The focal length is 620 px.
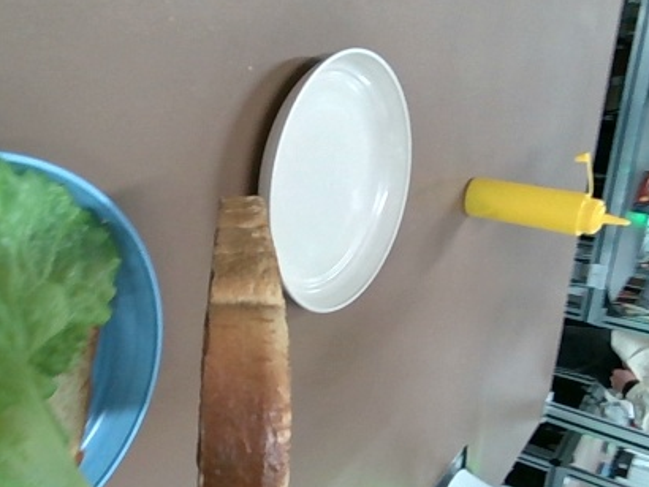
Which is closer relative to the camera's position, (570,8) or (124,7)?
(124,7)

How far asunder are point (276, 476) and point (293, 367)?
0.403 m

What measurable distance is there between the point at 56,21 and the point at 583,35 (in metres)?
0.992

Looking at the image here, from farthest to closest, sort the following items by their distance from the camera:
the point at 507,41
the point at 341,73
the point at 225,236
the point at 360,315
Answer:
the point at 507,41
the point at 360,315
the point at 341,73
the point at 225,236

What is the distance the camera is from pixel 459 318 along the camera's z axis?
2.770 feet

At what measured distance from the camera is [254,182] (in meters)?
0.424

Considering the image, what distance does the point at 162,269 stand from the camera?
1.197 feet

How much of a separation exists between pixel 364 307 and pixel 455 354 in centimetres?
31.7

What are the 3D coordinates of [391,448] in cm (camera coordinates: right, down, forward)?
(8.2, 25.0, 73.4)

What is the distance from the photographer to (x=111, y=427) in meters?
0.326

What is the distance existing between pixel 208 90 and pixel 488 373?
0.808 m

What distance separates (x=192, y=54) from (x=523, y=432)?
1278mm

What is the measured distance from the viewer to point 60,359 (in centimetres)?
26.5

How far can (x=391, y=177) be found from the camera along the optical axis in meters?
0.548

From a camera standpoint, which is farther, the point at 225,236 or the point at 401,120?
the point at 401,120

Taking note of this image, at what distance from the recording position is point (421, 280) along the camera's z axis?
2.310 feet

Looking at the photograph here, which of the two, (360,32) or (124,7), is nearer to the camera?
(124,7)

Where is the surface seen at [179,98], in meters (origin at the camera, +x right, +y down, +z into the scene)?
(-0.084, -0.082, 0.356)

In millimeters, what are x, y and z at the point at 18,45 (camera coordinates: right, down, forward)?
(-136, -88, 271)

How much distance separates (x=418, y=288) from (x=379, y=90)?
27.4 centimetres

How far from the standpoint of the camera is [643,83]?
187.9 centimetres

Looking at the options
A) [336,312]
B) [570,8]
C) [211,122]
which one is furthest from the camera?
[570,8]

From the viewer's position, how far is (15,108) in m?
0.274
